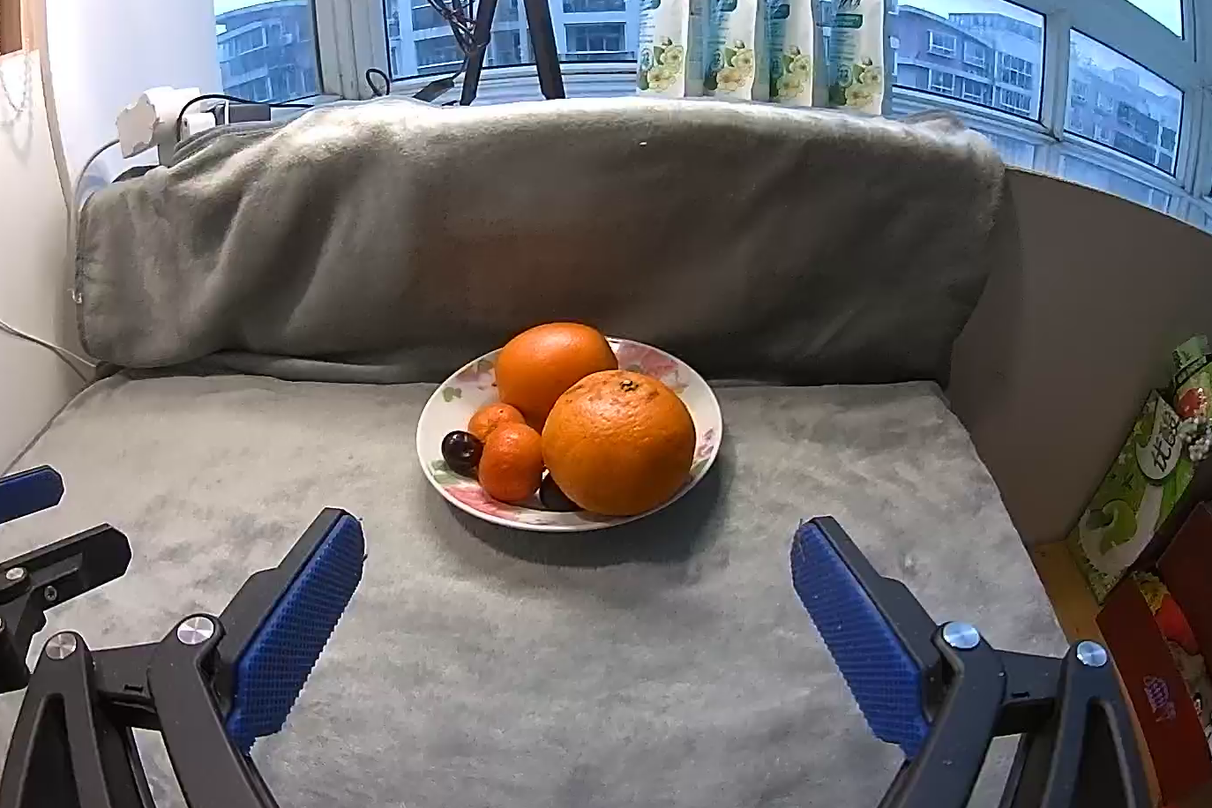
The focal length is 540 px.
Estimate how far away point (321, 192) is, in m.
0.350
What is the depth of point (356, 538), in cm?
10.8
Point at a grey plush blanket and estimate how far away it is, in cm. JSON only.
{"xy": [610, 743], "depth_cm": 18.0}
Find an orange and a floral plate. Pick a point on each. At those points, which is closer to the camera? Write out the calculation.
Orange: pixel (620, 440), depth ≈ 23.8 cm
Floral plate: pixel (468, 388), depth ≈ 36.2 cm
Compare the depths: 23.8 < 36.2
Answer: orange
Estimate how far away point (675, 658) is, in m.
0.214
